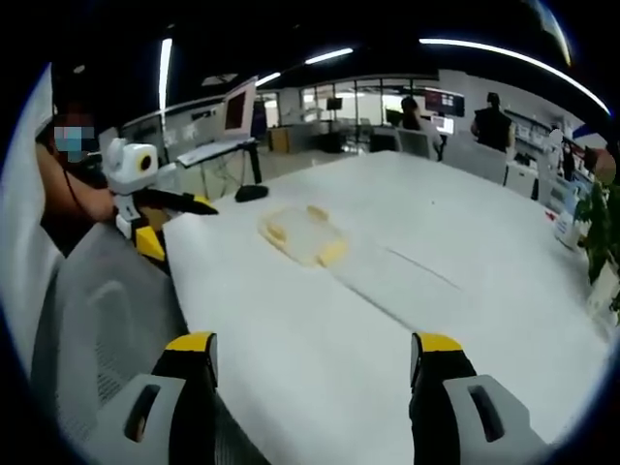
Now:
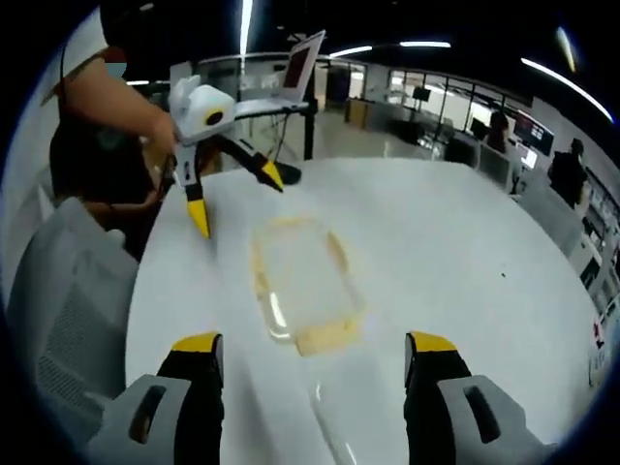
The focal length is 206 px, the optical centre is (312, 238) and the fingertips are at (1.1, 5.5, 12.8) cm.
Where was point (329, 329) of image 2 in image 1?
[332, 249]
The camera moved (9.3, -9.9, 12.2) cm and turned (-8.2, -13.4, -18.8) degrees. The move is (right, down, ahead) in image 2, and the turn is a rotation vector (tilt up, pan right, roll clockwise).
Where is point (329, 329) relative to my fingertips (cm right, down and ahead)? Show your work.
Same point in image 1: (332, 249)
Lens distortion: too large to triangulate
Estimated depth ≈ 19.8 cm
Right of the camera ≈ 1.7 cm
Down from the camera ≈ 9.5 cm
From the fingertips = (right, down, depth) - fingertips = (1.7, 9.5, 19.8) - (1.1, 5.5, 12.8) = (0.6, 4.0, 7.0) cm
Between the fingers? no
